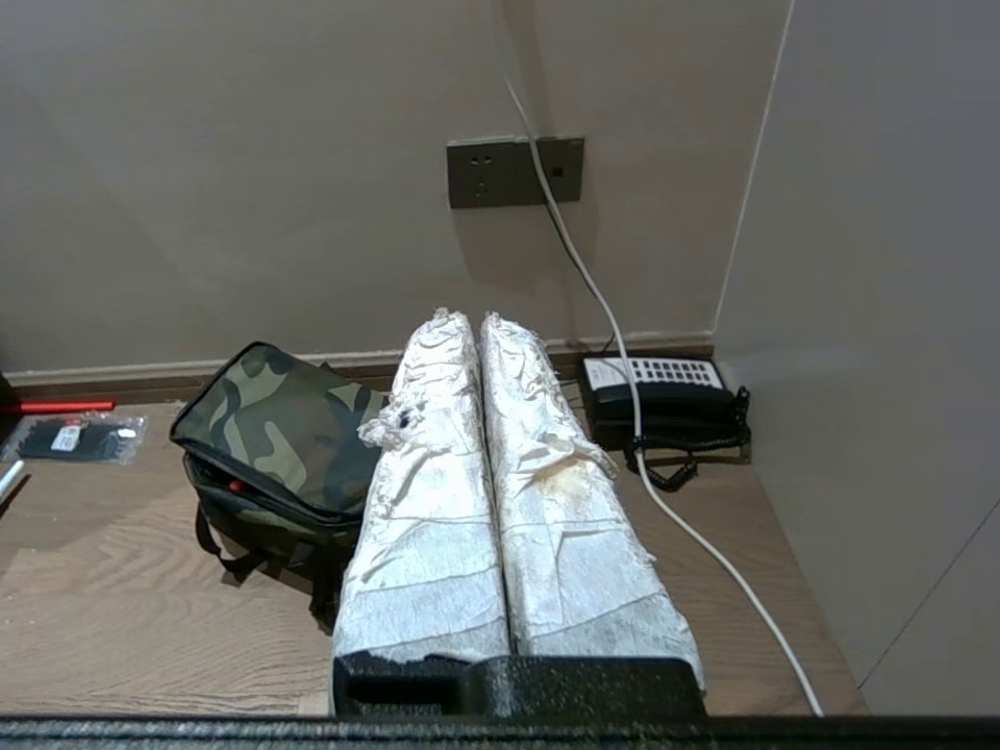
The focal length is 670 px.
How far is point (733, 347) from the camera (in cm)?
98.4
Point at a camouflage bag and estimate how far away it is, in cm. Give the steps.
Location: (274, 438)
Opposite edges: (235, 576), (300, 359)
Size in pixels = √((300 − 235)² + (576 − 359)²) = 227 px
Actual size ≈ 29.9 cm
Distance from the camera = focal length × actual size / size in pixels = 670 × 29.9 / 227 = 88.3 cm
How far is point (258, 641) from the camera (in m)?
0.811
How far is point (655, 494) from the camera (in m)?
0.922
